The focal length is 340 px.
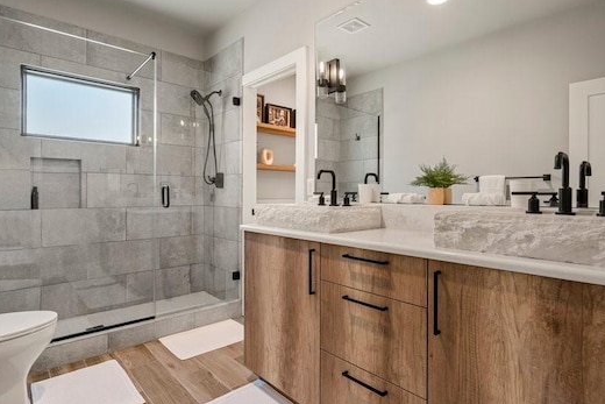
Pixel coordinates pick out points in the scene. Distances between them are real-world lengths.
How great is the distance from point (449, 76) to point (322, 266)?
1128mm

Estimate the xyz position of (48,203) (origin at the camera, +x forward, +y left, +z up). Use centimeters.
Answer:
(260, 191, 0)

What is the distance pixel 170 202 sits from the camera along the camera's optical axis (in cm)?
313

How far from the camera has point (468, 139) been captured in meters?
1.58

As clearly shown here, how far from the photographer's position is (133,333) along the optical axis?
2478 mm

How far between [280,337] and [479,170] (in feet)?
4.12

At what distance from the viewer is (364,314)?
131 cm

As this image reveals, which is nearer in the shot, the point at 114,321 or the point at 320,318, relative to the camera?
the point at 320,318

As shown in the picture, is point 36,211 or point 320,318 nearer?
point 320,318

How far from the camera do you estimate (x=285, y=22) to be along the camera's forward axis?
256cm

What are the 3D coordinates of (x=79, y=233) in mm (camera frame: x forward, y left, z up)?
(2735, 1756, -243)

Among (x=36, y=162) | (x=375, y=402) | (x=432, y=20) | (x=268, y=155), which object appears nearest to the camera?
(x=375, y=402)

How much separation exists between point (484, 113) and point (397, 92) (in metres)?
0.51

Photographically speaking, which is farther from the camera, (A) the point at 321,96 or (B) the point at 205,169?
(B) the point at 205,169

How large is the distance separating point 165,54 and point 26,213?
1.82 metres

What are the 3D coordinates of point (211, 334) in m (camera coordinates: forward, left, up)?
(2.66, 0.70, -1.01)

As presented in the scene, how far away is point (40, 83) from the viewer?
102 inches

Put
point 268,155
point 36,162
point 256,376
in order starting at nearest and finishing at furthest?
point 256,376, point 36,162, point 268,155

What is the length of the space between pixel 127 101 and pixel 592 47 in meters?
3.15

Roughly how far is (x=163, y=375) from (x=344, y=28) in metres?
2.39

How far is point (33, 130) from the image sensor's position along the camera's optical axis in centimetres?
254

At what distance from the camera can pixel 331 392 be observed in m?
1.47

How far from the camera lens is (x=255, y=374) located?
78.1 inches
